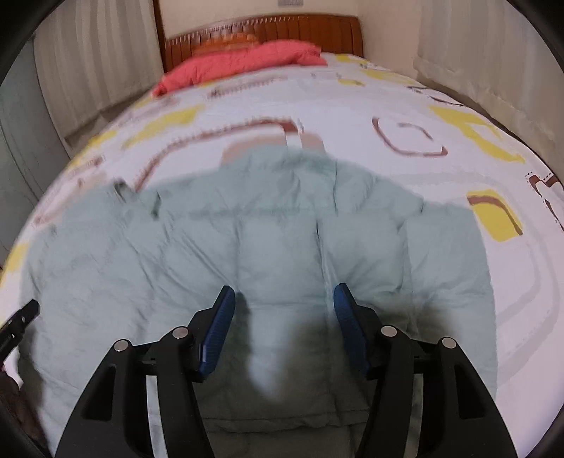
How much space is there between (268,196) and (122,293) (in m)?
0.139

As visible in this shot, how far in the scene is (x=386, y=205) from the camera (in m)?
0.154

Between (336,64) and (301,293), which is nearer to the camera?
(301,293)

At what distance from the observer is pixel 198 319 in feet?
0.272

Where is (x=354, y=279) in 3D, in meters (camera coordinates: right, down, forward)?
(0.042, 0.026, 0.123)

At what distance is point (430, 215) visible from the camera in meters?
0.137

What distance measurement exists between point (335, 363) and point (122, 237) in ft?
0.625

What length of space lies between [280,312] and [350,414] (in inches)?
2.75

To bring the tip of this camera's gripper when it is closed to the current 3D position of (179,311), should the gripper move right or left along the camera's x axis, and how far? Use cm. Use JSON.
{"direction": "left", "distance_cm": 6.6}

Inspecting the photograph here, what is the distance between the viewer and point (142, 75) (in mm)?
967

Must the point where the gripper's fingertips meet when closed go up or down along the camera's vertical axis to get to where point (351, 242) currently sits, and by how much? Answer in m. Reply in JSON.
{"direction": "up", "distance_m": 0.032}

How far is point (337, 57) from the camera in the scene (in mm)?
931

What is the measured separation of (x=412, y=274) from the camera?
4.60 inches

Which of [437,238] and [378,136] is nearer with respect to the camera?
[437,238]

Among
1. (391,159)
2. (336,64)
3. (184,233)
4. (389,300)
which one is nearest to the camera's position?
(389,300)

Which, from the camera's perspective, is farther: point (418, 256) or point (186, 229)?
point (186, 229)

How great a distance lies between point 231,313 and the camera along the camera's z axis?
0.340 ft

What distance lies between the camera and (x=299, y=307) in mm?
117

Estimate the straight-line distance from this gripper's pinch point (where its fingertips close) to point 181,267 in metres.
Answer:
0.074

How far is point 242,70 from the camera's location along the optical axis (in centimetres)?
75.6

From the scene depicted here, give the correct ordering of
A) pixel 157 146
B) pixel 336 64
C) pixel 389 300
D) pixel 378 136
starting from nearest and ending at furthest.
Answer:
pixel 389 300
pixel 378 136
pixel 157 146
pixel 336 64

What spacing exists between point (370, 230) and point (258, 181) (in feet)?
0.336

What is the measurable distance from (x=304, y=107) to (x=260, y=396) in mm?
421

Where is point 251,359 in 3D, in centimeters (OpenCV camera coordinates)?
(-1.8, 6.5, 9.9)

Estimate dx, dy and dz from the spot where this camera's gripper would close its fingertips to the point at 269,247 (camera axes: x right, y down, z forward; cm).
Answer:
(-1.2, -2.9, 1.4)

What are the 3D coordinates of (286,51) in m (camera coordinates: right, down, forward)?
(0.005, -0.846, 0.725)

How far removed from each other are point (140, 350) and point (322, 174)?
7.10 inches
